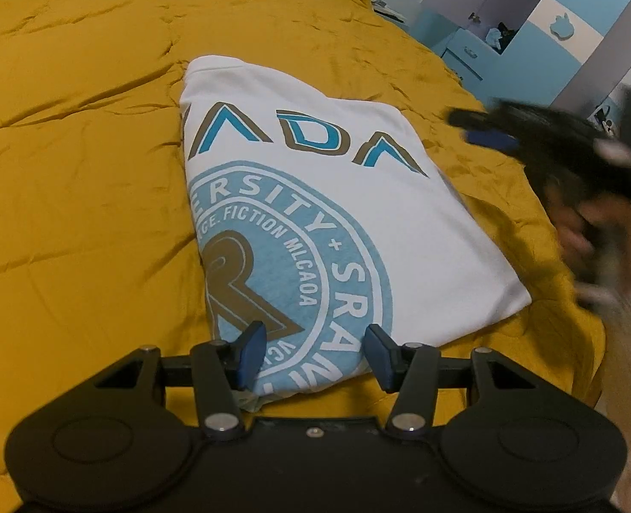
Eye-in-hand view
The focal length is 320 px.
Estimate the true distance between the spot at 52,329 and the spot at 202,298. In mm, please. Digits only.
106
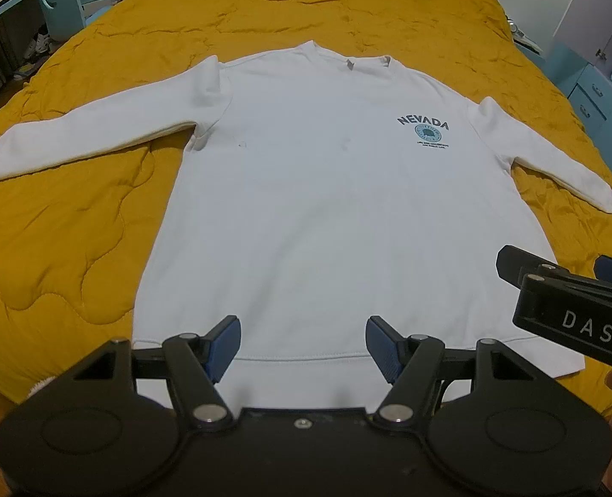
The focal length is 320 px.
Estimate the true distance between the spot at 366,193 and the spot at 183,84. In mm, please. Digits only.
347
